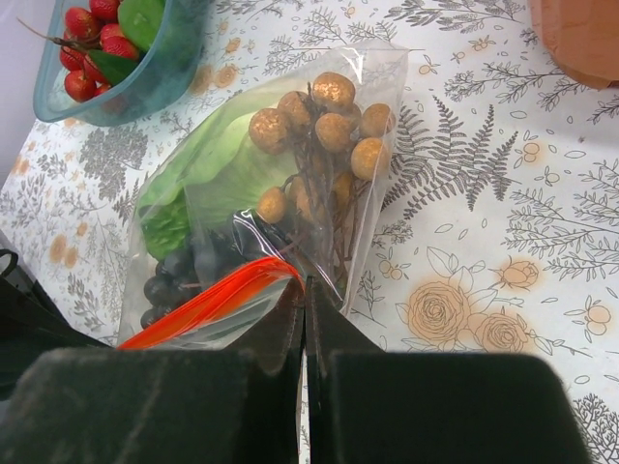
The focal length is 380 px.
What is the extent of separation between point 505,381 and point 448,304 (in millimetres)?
234

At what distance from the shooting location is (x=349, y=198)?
227 millimetres

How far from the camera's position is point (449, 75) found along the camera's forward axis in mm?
288

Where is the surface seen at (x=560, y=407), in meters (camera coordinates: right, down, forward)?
(0.021, 0.014, 0.031)

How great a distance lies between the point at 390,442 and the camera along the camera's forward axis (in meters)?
0.030

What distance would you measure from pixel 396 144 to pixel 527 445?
0.286 metres

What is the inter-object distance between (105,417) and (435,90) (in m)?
0.311

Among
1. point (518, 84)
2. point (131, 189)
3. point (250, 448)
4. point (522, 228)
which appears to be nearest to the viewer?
point (250, 448)

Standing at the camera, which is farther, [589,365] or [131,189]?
[131,189]

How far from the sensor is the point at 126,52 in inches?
16.90

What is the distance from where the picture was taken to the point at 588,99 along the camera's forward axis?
0.237 metres

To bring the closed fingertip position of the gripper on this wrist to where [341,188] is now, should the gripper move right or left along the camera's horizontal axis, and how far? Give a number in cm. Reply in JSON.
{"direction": "right", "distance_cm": 2.0}

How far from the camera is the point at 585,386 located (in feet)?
0.678

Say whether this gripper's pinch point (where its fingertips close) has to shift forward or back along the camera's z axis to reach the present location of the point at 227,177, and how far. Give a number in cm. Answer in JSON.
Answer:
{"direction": "forward", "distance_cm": 9.7}

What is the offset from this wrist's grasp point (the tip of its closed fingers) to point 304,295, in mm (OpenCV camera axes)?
(0, 0, -27)

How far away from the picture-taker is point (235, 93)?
0.405m

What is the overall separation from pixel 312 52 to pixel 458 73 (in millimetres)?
145

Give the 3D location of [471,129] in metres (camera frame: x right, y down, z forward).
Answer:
(0.116, -0.077, 0.270)

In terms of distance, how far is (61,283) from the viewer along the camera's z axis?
19.34 inches

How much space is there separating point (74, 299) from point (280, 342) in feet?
1.585

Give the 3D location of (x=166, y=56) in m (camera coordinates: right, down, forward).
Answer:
(-0.144, -0.182, 0.380)

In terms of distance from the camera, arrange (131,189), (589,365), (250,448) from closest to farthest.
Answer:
(250,448)
(589,365)
(131,189)

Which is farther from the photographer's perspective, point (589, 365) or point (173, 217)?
point (173, 217)

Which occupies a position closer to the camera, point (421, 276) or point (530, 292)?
point (530, 292)

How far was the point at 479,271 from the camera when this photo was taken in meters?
0.247

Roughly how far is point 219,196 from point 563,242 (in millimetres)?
215

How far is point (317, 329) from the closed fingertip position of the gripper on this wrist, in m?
0.057
